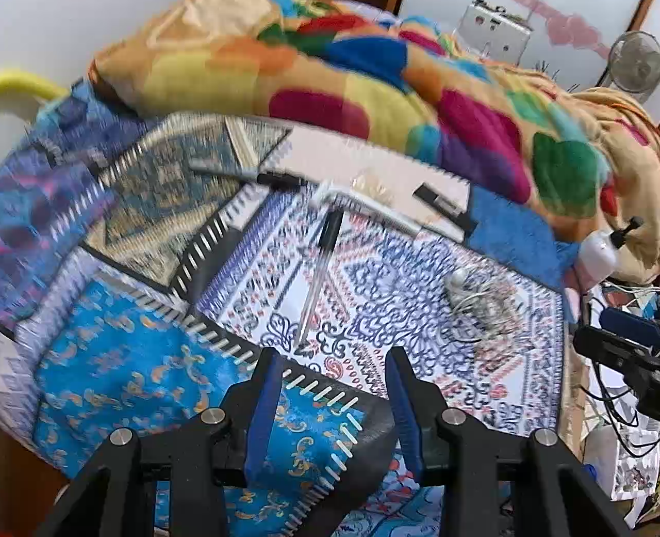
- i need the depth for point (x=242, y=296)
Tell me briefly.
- Maybe 0.233 meters.
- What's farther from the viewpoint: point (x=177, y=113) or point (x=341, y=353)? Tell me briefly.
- That's point (x=177, y=113).
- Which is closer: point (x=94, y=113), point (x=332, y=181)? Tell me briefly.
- Point (x=332, y=181).
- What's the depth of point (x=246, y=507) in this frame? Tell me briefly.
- The camera is 0.196 meters from point (x=246, y=507).
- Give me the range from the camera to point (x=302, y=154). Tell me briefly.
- 0.330 meters from the camera.
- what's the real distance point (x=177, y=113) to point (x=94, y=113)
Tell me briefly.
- My estimate is 0.209 meters.
